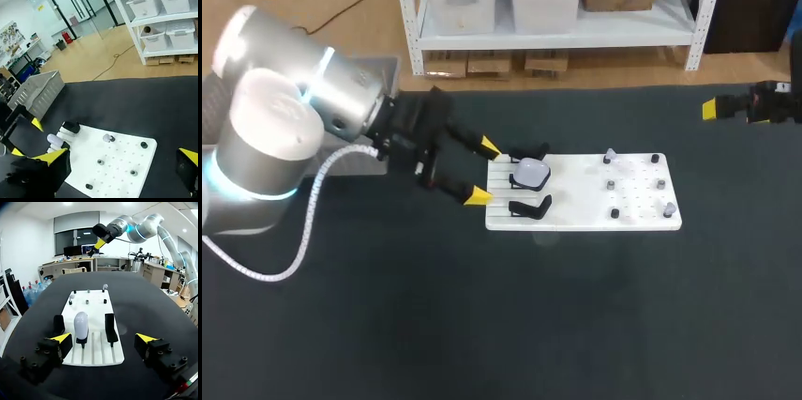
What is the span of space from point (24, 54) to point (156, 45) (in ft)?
12.32

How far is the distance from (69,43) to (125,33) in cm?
228.2

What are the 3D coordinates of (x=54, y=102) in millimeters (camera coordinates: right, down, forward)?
(-186, 14, 605)

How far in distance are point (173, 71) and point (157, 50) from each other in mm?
332

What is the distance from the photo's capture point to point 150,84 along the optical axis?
0.39 meters

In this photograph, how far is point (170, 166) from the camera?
8.87 inches

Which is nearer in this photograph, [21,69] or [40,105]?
[40,105]

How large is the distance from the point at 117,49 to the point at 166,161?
2.46m

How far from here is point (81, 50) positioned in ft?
11.10

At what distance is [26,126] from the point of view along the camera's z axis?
60.8 cm

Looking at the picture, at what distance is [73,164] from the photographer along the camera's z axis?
33.6cm

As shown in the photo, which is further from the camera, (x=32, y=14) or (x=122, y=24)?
(x=32, y=14)

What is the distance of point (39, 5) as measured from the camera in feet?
13.09

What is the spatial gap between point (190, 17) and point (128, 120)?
127.9 centimetres

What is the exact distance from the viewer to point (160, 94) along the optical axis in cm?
35.0

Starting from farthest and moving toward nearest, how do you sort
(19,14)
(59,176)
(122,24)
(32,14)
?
(32,14) > (19,14) > (122,24) > (59,176)

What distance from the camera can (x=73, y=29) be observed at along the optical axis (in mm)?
4273

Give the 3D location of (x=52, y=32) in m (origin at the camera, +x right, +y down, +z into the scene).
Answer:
(-1.697, -2.268, 4.630)

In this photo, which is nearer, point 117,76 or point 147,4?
point 147,4

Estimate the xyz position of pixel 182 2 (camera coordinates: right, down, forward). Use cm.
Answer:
(69.8, -89.1, 96.7)

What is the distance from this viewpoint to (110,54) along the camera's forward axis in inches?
96.77

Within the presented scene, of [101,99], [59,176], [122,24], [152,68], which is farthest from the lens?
[122,24]

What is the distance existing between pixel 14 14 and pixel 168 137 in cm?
539.1
